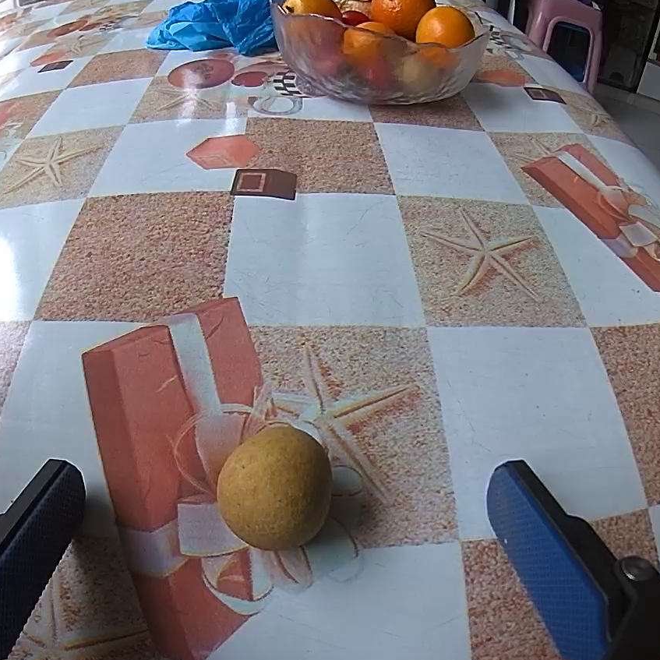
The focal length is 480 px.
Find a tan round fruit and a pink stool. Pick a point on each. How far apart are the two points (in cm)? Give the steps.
Tan round fruit: at (277, 479), depth ≈ 9.3 cm
Pink stool: at (549, 8), depth ≈ 110.7 cm
Gap across the image ≈ 137.4 cm
Depth gap = 110.7 − 9.3 = 101.4 cm
Distance = √(gap across the image² + depth gap²) = √(137.4² + 101.4²) = 170.8 cm
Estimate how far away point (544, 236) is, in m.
0.171
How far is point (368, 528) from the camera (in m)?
0.108
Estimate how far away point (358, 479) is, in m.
0.115
